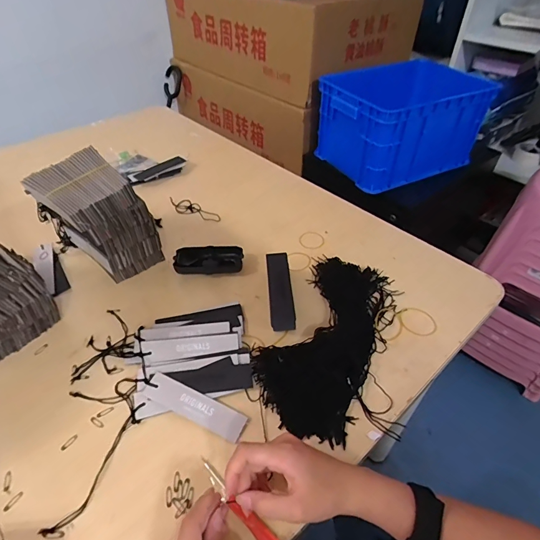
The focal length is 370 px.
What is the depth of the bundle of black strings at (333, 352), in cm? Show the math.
Opposite edges: (331, 257), (331, 449)
Actual size: about 26.4 cm
Size in the image = 449 - 257 = 192 px
Distance = focal length * actual size / size in the image = 370 * 26.4 / 192 = 50.9 cm
